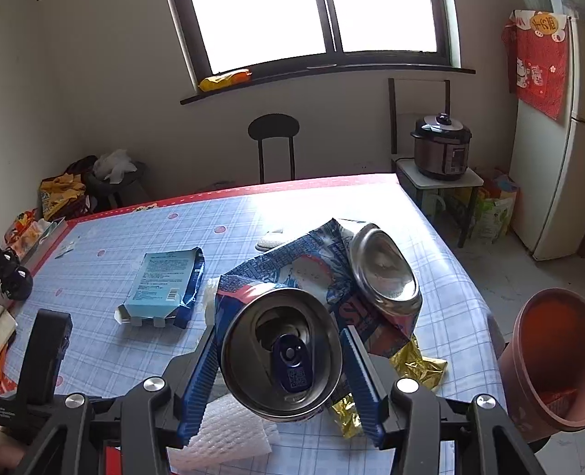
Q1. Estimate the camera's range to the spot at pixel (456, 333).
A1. Looking through the camera, the spot at pixel (456, 333) is about 0.28 meters away.

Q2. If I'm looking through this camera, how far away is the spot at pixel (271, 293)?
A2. Measured from the camera, the spot at pixel (271, 293) is 0.11 meters away.

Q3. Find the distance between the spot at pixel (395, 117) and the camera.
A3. The distance between the lens and the spot at pixel (395, 117) is 1.34 meters.

